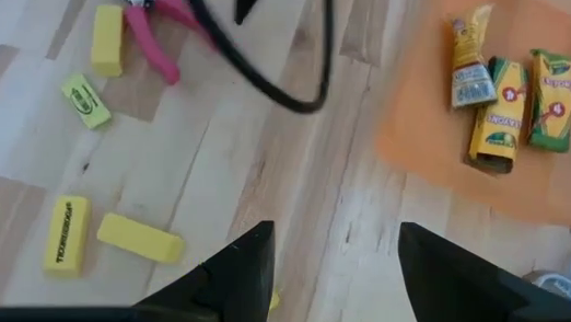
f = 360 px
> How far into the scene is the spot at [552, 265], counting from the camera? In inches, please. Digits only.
11.7
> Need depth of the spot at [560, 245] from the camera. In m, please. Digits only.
0.303
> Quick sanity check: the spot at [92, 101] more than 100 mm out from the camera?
yes
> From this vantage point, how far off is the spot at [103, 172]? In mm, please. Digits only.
284
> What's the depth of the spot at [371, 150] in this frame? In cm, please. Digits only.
30.9
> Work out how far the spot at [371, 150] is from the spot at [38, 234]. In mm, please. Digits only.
269
